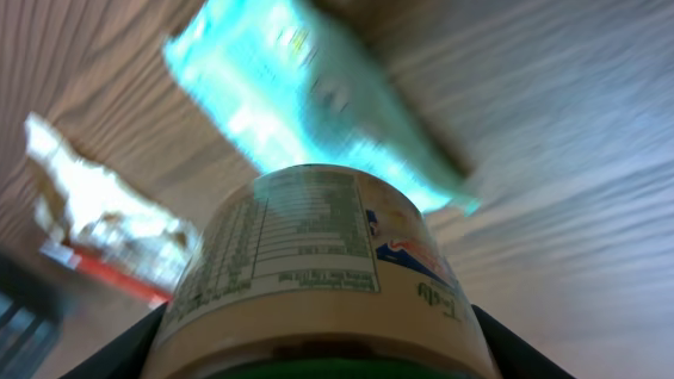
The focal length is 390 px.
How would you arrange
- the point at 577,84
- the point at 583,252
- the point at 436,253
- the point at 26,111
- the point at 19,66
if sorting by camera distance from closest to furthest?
the point at 436,253, the point at 577,84, the point at 583,252, the point at 19,66, the point at 26,111

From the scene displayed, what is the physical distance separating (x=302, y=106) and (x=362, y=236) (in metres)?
0.07

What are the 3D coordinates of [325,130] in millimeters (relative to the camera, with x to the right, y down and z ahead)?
(-5, -22, 146)

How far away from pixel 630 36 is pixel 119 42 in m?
0.20

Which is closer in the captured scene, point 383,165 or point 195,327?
point 195,327

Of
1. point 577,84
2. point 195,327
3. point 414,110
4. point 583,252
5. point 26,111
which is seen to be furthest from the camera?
point 26,111

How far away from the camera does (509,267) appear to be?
203mm

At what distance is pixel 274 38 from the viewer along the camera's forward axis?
0.402ft

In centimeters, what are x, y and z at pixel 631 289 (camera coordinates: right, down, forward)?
(14.0, 4.7, 18.6)

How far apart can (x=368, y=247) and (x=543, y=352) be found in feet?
0.75

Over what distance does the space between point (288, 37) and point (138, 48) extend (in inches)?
3.90

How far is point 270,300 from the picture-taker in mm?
65

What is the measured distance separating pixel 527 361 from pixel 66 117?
273mm

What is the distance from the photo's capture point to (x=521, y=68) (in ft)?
0.43

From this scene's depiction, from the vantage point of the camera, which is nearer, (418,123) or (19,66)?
(418,123)

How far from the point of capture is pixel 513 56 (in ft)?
0.43

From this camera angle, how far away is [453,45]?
0.13 metres

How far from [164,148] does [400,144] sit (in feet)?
0.48

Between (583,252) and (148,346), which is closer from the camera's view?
(148,346)

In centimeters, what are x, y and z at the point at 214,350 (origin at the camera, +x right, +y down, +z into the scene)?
(-1.9, 2.5, 6.0)

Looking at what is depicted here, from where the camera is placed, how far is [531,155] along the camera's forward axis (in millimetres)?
155

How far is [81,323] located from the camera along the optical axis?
59.9 cm

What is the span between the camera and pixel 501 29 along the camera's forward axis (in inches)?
4.96
